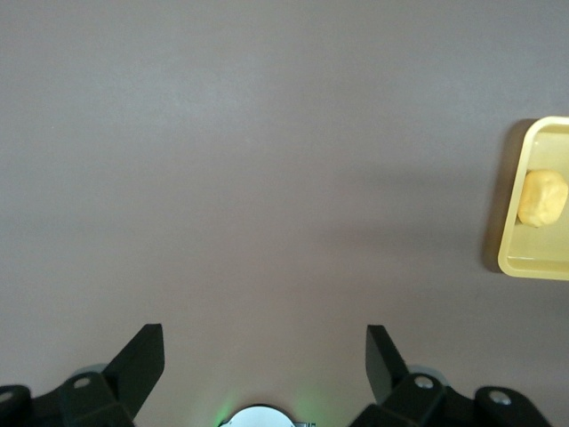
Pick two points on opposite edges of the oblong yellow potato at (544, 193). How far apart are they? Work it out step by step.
Physical size ≈ 8.9 cm
Edges: (536, 226), (550, 170)
Size in pixels = √((550 − 536)² + (226 − 170)²) = 58 px
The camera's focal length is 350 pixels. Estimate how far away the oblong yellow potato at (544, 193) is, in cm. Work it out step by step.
Distance from the camera = focal length × physical size ÷ size in pixels = 350 × 8.9 ÷ 58 = 53.7 cm
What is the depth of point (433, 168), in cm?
56.1
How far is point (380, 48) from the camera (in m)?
0.526
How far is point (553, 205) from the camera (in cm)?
53.0
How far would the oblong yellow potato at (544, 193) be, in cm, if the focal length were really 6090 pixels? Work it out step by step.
Distance from the camera = focal length × physical size ÷ size in pixels = 6090 × 8.9 ÷ 58 = 934.5 cm
